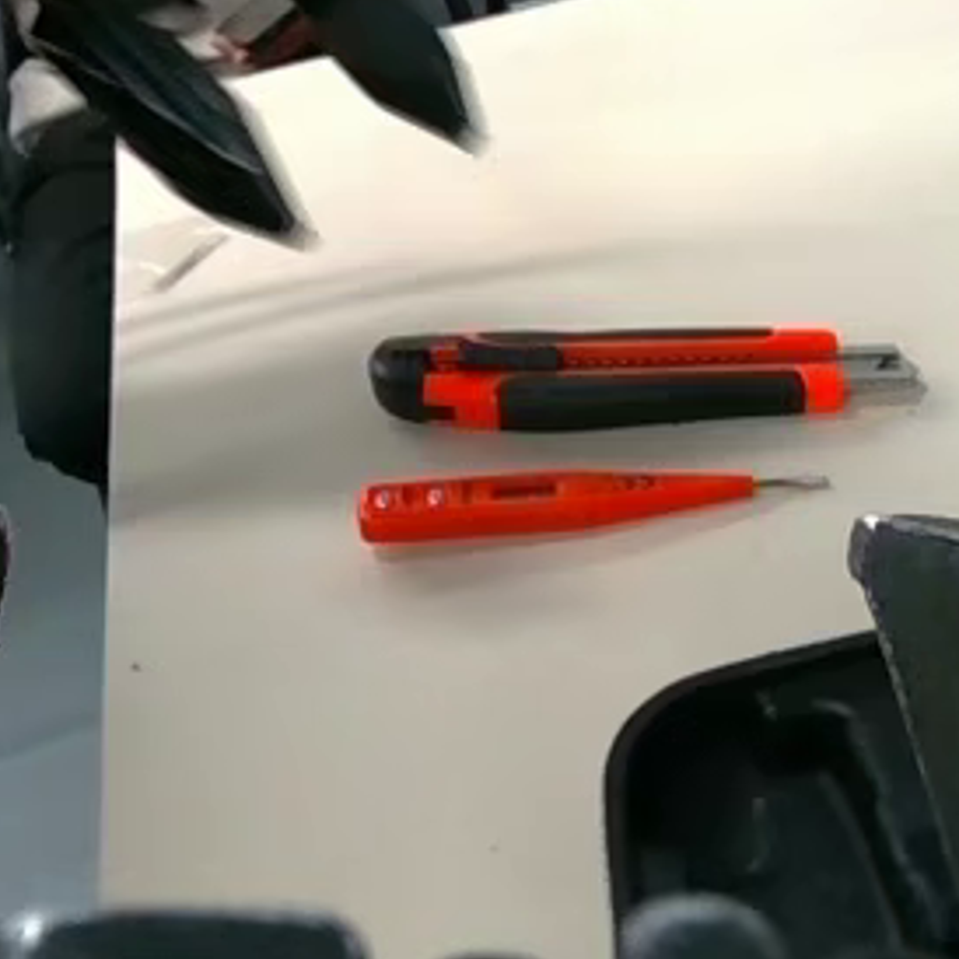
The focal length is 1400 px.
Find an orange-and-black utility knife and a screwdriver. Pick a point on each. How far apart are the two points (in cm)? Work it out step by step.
Orange-and-black utility knife: at (488, 379), depth ≈ 39.7 cm
Screwdriver: at (526, 502), depth ≈ 36.1 cm
Gap across the image ≈ 3.5 cm
Depth gap = 39.7 − 36.1 = 3.6 cm
Distance = √(gap across the image² + depth gap²) = √(3.5² + 3.6²) = 5.0 cm
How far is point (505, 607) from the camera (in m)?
0.35
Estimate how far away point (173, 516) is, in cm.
40.5
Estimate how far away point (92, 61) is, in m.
0.33
